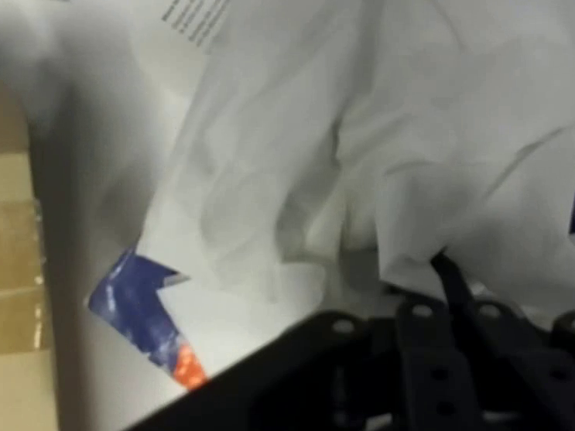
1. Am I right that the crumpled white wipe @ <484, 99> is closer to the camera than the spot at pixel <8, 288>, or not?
Yes.
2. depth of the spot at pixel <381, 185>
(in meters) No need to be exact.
Looking through the camera, the spot at pixel <381, 185> is about 0.15 meters away.
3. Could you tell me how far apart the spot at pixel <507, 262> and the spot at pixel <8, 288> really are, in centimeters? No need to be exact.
Straight-line distance, the spot at pixel <507, 262> to the spot at pixel <8, 288>: 14 centimeters.
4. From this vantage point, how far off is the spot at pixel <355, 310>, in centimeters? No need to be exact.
The spot at pixel <355, 310> lies at roughly 15 centimeters from the camera.
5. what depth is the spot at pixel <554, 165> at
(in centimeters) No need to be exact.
In this image, the depth of the spot at pixel <554, 165> is roughly 15 centimeters.
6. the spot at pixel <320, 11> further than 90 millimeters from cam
Yes.
